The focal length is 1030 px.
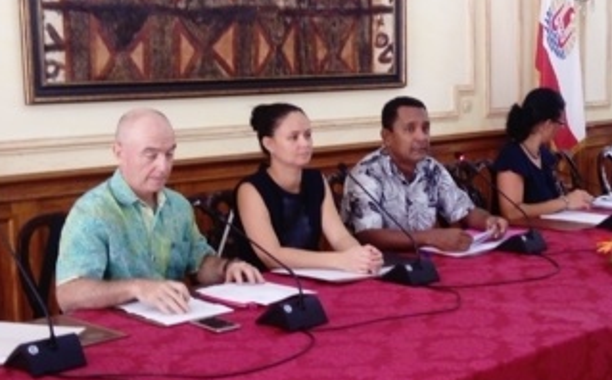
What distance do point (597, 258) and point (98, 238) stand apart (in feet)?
3.71

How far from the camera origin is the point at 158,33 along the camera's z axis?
307 cm

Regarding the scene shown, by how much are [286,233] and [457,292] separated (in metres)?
0.63

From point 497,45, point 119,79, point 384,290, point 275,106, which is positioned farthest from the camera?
point 497,45

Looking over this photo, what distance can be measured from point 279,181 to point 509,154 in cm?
100

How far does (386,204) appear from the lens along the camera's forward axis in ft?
9.40

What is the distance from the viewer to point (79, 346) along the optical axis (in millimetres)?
1584

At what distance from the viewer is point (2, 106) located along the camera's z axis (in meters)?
2.84

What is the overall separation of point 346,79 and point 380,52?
0.19m

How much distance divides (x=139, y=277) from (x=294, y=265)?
14.3 inches

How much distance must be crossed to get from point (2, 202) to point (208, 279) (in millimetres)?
828

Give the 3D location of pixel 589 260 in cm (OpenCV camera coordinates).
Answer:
(66, 16, 235)

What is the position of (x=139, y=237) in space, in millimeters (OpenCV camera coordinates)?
(-348, 98, 2185)

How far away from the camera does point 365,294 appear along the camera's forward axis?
204 centimetres

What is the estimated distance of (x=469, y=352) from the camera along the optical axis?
159 centimetres

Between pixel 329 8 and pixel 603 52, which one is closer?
pixel 329 8

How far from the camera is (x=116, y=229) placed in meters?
2.12

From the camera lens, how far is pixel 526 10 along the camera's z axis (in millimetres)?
4151

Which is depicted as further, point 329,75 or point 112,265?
point 329,75

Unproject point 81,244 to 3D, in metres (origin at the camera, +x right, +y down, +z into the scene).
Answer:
(-0.44, 0.11, 2.05)

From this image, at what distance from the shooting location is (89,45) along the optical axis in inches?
116

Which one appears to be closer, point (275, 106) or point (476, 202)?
point (275, 106)

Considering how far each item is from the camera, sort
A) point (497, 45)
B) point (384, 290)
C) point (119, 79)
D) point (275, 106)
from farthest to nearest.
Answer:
point (497, 45) → point (119, 79) → point (275, 106) → point (384, 290)
